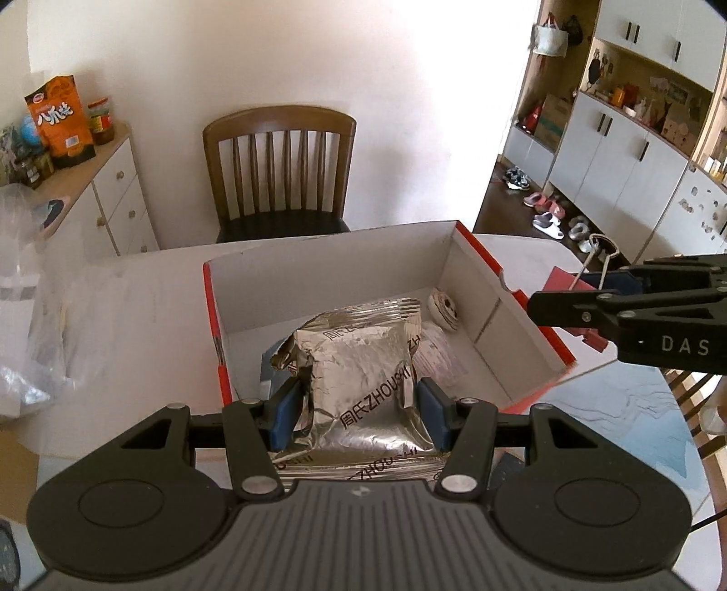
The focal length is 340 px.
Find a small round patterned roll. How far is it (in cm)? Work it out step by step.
Position in the image: (443, 309)
Endpoints: (428, 296), (458, 326)
Size in pixels = sqrt((458 - 428)^2 + (326 - 296)^2) = 42 px
Actual size ≈ 5.0 cm
Distance = focal length * actual size / size in pixels = 340 * 5.0 / 42 = 40.5 cm
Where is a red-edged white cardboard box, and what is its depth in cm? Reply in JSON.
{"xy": [327, 268], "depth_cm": 35.2}
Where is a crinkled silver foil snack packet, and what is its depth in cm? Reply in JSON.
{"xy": [358, 382], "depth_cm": 13.0}
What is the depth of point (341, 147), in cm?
95.5
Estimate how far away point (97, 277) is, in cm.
39.3
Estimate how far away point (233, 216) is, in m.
1.059
